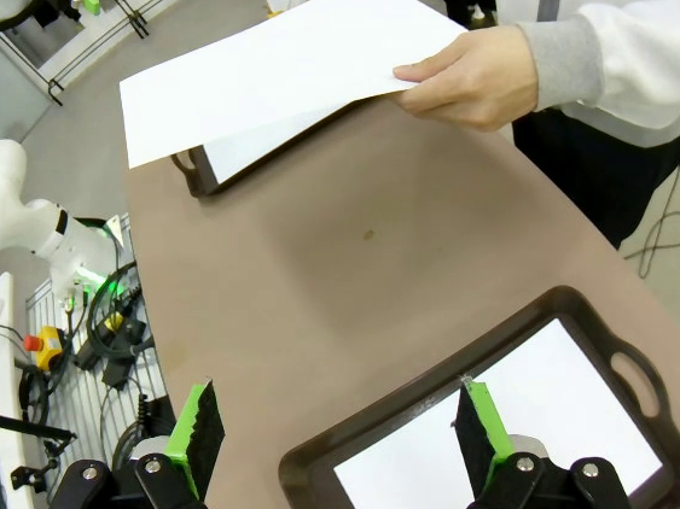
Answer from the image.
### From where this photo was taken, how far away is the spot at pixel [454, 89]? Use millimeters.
About 306 mm from the camera.

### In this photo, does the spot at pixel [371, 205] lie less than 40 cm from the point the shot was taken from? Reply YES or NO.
NO

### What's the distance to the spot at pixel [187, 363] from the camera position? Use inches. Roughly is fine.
It's about 23 in away.

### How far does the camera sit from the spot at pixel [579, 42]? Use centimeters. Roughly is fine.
It's roughly 29 cm from the lens.

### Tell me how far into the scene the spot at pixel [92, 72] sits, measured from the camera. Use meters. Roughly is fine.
The camera is 3.39 m from the spot at pixel [92, 72].

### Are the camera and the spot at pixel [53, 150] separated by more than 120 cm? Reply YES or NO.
YES

